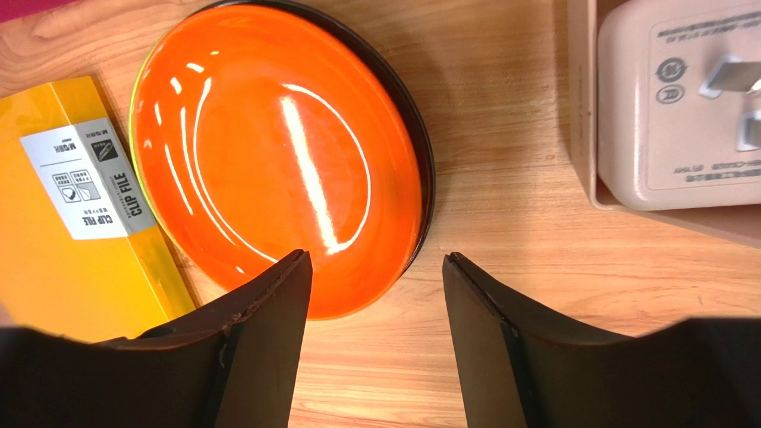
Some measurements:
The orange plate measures 5.7 inches across.
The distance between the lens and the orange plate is 7.5 inches.
